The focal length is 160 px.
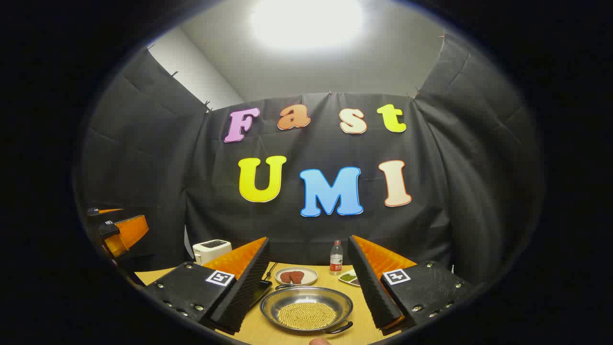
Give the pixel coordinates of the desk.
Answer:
(364, 327)

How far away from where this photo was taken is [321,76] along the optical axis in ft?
6.495

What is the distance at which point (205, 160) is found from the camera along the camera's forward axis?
97.3cm

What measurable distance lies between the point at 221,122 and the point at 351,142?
1.040m

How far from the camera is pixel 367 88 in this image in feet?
6.897

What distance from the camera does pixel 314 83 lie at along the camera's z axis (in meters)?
2.152

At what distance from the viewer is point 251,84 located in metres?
2.076

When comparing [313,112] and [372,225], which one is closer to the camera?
[372,225]

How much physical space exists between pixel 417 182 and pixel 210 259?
1.195 m

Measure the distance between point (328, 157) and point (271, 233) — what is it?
0.617 meters

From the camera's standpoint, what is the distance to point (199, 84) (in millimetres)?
1460

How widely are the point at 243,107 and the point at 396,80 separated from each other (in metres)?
2.390

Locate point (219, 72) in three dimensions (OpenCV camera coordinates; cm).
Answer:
(-147.1, -196.5, 166.2)

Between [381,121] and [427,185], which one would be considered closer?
[427,185]

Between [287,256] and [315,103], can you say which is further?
[315,103]

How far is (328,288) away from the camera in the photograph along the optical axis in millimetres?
457

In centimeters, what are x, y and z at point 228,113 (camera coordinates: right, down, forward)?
(-67.9, -61.4, 109.4)

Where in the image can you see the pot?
[307,306]

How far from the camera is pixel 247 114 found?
1.083 metres
